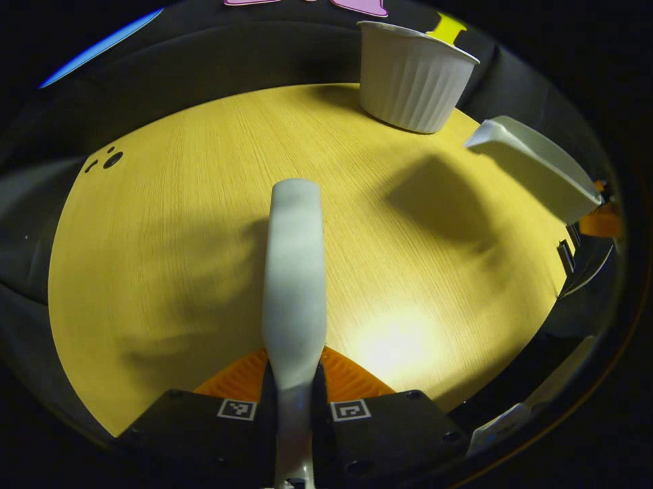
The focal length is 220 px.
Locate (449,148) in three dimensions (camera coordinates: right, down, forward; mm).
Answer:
(205, -172, 278)

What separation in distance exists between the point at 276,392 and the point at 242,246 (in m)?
0.131

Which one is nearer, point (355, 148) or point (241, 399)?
point (241, 399)

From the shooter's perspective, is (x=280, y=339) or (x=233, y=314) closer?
(x=280, y=339)

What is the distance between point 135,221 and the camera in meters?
0.164

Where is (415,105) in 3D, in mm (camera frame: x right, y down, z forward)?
(136, -219, 229)

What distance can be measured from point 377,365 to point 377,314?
0.049m

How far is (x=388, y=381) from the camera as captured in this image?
14.3 centimetres

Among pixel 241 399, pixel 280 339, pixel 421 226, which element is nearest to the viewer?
pixel 241 399

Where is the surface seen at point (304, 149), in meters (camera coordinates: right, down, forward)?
(-0.021, -0.123, 0.223)

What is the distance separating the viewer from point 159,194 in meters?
0.179

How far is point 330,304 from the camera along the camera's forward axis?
16.7cm

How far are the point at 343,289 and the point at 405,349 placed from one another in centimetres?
8.3

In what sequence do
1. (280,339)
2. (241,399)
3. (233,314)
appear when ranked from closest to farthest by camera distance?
(241,399) < (280,339) < (233,314)

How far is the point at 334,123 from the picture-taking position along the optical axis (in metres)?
0.253

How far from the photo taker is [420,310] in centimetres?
17.3

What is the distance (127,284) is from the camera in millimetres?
140

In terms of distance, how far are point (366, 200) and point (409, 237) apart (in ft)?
0.193

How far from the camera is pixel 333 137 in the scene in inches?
9.44

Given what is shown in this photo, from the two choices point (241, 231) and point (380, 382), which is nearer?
point (380, 382)

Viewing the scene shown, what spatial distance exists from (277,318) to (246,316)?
70 mm

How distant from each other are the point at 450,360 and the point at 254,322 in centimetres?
18.7

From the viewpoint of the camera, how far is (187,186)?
0.186 metres
